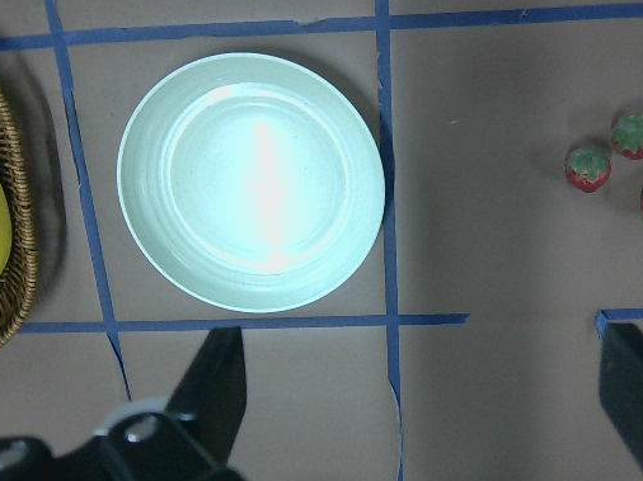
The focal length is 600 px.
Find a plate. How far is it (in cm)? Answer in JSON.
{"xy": [250, 188], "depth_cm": 45.9}
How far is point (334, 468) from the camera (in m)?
0.539
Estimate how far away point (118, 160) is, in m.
0.431
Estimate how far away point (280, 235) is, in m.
0.468
